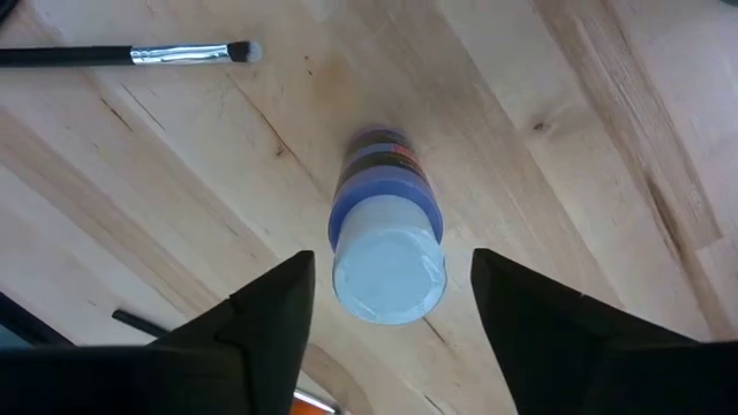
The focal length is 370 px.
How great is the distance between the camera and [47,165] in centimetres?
18.1

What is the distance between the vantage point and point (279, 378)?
7.4 cm

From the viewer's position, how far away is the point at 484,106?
0.548 feet

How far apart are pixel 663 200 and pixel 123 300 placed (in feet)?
0.964

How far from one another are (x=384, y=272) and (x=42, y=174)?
19.3 centimetres

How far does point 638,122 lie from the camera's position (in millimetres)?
169

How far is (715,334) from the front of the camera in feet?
0.705

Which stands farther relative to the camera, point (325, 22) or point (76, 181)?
point (76, 181)

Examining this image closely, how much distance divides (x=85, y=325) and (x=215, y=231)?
10.9 centimetres

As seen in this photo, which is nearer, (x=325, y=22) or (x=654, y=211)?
(x=325, y=22)

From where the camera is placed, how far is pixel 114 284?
0.208 m

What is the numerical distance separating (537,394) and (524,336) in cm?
1.1

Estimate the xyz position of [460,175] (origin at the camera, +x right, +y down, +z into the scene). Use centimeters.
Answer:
(4.5, -1.4, 18.0)

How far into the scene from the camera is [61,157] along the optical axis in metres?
0.179

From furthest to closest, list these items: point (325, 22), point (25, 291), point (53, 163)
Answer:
point (25, 291) → point (53, 163) → point (325, 22)

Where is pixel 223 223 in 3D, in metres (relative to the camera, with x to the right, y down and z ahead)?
(-0.074, 0.009, 0.192)

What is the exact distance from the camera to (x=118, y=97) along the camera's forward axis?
0.168 m
